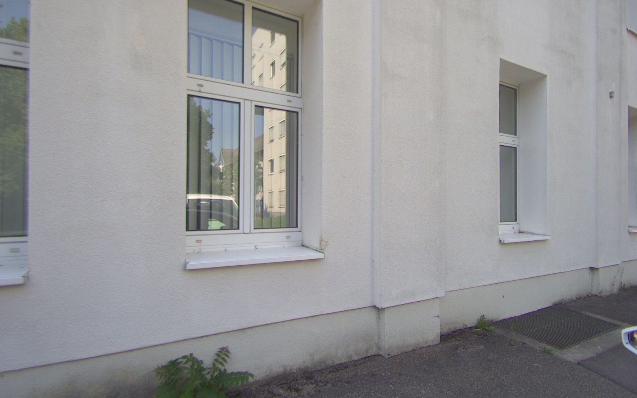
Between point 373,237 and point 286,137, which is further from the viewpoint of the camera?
point 286,137

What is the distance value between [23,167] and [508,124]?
5.85m

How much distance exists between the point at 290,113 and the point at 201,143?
960 millimetres

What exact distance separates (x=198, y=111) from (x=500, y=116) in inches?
186

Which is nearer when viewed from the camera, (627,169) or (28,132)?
(28,132)

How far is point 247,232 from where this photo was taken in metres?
3.03

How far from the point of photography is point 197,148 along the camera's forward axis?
3.29 meters

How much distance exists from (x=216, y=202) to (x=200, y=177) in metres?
0.30

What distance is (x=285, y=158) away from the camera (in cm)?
377

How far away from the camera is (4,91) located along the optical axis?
253cm

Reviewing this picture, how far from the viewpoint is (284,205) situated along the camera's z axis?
3.75 meters

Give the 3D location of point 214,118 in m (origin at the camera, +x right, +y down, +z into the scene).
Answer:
(-1.10, -0.83, 3.39)

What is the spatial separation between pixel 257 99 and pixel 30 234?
1.94 meters

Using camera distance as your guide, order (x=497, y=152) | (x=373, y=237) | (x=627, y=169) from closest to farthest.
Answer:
1. (x=373, y=237)
2. (x=497, y=152)
3. (x=627, y=169)

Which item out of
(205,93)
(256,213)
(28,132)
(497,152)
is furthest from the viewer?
(497,152)

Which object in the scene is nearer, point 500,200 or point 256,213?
point 256,213

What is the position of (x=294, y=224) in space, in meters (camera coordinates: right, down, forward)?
(-0.27, 0.22, 3.30)

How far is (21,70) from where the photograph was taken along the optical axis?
6.29ft

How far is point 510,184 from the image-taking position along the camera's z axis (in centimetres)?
506

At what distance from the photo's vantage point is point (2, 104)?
254cm

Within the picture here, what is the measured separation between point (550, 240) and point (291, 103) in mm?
4394

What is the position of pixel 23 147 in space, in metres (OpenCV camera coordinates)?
(-1.76, -0.30, 1.93)

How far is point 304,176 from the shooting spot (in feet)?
10.3
